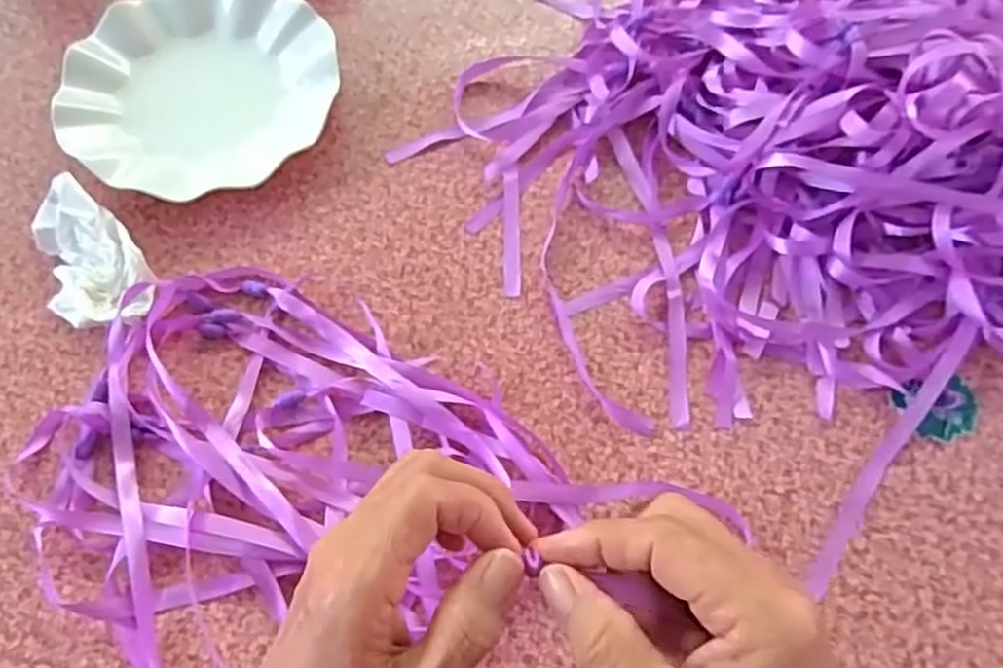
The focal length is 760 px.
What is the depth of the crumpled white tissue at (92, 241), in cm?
46.5
